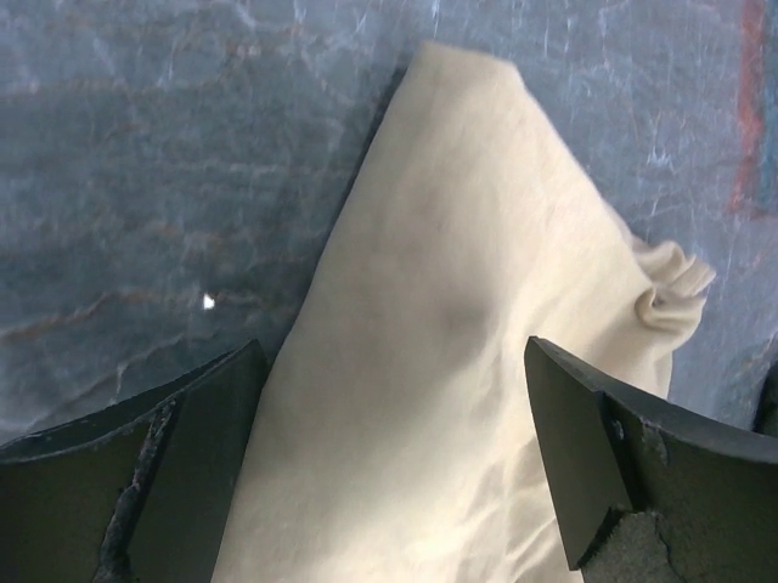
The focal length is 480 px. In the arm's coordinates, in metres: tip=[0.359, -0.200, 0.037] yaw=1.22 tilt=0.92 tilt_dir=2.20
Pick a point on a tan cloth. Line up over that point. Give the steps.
Tan cloth: pixel (393, 468)
Spot straight below the gripper: (390, 352)
Offset right in the image ≈ -0.002 m
Offset up in the image ≈ -0.037 m
Image right, in the arm's axes = (cos(yaw), sin(yaw)) = (cos(1.22), sin(1.22)) = (0.344, 0.939)
Image up, in the arm's axes = (-sin(yaw), cos(yaw)) = (-0.939, 0.344)
Move = offset right × image right + offset up × image up = -0.002 × (0.344, 0.939) + (-0.037) × (-0.939, 0.344) = (0.034, -0.015) m
New position = tip + move = (0.359, -0.200) + (0.034, -0.015) = (0.393, -0.215) m
Distance to move = √(0.034² + (-0.015)²) = 0.037 m
Already lined up (within 0.02 m)? 0.037 ≥ 0.02, so no
